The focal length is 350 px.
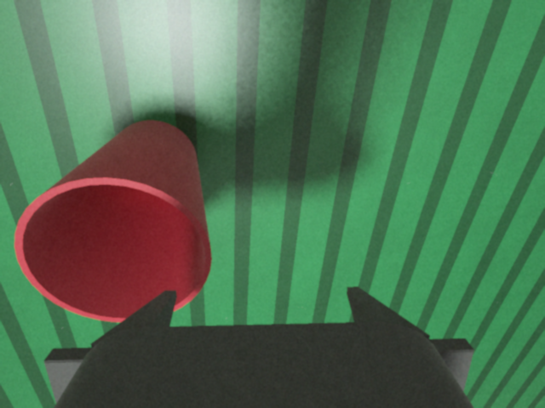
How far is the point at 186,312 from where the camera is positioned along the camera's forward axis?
1.131ft

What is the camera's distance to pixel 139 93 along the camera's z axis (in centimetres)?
23.4

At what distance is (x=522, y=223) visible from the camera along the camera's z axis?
34.3cm

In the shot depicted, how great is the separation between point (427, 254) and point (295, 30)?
247 mm

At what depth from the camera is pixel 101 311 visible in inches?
7.14

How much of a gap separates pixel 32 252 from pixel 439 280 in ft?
1.185

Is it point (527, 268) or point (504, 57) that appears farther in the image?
point (527, 268)

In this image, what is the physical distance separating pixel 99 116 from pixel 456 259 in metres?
0.348

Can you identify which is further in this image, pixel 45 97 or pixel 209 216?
pixel 209 216

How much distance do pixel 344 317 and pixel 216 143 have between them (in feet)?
0.789

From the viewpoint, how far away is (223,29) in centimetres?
22.0

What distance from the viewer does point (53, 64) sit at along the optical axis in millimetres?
218

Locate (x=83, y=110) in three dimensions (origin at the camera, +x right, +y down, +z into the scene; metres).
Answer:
(-0.127, -0.063, 0.235)

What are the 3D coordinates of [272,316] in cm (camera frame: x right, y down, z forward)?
(0.0, 11.8, 36.4)

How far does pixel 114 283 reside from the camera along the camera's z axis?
0.197 meters

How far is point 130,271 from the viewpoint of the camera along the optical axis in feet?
0.677

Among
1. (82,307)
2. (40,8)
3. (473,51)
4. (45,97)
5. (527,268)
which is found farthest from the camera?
(527,268)

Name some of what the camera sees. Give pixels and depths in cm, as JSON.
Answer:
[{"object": "cup", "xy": [120, 227], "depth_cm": 22.8}]
